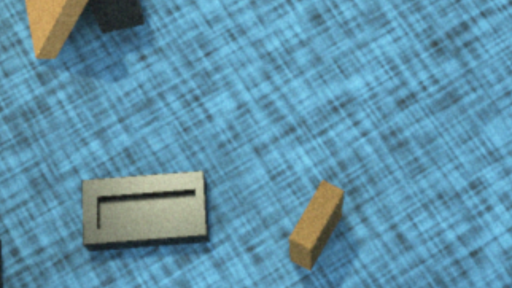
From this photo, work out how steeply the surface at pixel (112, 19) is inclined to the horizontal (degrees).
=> 90°
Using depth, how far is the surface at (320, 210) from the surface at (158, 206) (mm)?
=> 134 millimeters
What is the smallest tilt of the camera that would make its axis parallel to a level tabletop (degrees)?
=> 70°
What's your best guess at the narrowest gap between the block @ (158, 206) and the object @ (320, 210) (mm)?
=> 62 millimeters
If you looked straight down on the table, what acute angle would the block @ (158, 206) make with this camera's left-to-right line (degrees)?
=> 4°
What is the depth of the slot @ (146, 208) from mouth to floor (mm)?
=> 9 millimeters
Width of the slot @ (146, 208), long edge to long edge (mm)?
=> 25 millimeters
